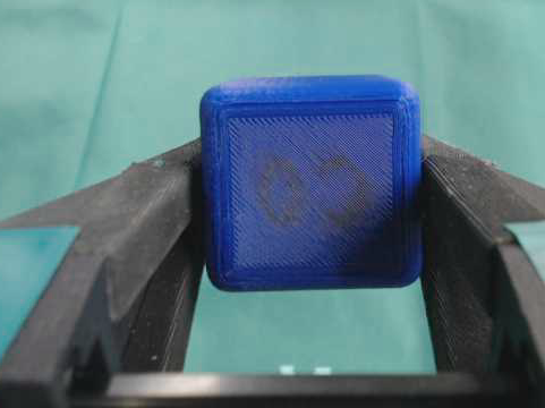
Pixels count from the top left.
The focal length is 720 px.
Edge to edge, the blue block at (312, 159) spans four centimetres.
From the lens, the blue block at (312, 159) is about fourteen centimetres away.
